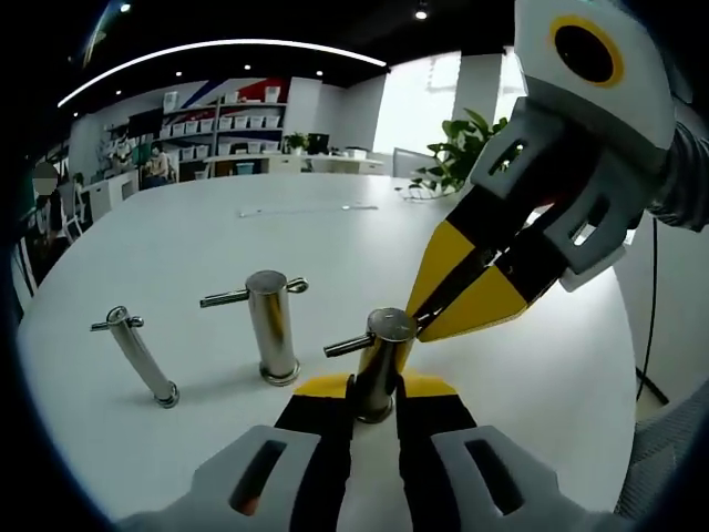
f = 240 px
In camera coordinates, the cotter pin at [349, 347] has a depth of 8.1 cm.
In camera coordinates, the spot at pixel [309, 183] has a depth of 70.5 cm.
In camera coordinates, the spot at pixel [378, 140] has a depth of 400.5 cm.
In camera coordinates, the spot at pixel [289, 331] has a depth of 11.1 cm.
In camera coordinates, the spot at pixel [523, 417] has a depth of 10.8 cm.
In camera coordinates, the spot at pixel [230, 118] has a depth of 339.9 cm.
